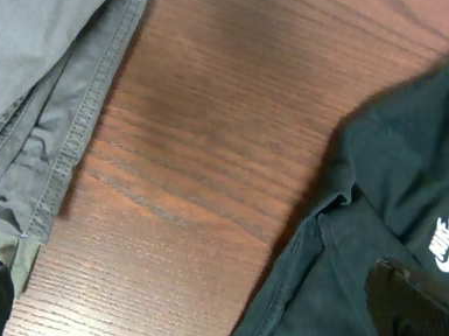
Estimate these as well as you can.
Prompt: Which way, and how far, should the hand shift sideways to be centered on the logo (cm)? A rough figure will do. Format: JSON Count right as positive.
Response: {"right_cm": 19}

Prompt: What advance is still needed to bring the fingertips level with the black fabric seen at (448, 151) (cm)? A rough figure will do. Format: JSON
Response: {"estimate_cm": 19}

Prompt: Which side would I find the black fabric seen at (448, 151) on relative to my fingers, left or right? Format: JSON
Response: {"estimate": "right"}

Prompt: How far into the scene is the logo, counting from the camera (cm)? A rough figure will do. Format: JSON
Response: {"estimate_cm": 29}

